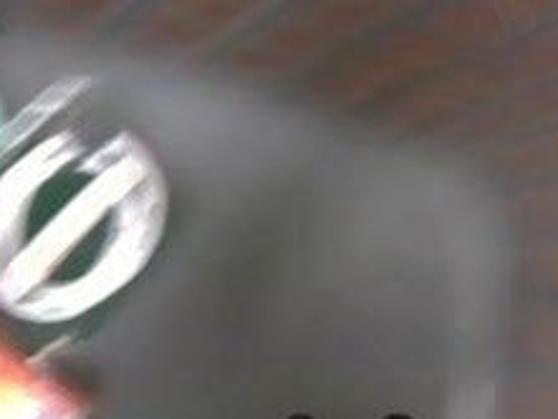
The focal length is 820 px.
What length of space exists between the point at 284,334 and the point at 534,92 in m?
0.143

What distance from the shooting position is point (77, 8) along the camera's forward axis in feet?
0.899

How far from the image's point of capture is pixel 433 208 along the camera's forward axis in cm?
40.0

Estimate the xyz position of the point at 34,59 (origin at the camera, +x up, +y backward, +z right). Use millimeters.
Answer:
(54, -297, -87)

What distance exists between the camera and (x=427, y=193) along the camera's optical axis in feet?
1.305

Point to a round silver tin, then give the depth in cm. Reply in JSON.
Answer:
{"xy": [64, 223], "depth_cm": 27.4}

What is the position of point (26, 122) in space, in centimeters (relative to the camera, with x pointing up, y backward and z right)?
(2.9, -27.2, -8.2)

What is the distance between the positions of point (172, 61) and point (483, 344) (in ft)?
0.675

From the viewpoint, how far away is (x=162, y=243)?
325 mm

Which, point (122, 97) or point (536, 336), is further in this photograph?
point (536, 336)

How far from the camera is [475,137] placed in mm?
365

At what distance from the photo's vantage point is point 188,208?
1.089 feet

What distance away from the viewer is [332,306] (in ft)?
1.198

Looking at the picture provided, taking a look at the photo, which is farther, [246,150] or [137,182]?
[246,150]

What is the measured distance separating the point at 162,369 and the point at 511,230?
18.3 cm

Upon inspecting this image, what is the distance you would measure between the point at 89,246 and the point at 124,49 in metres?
0.073

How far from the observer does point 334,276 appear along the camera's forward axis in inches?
14.46

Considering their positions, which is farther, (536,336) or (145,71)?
(536,336)
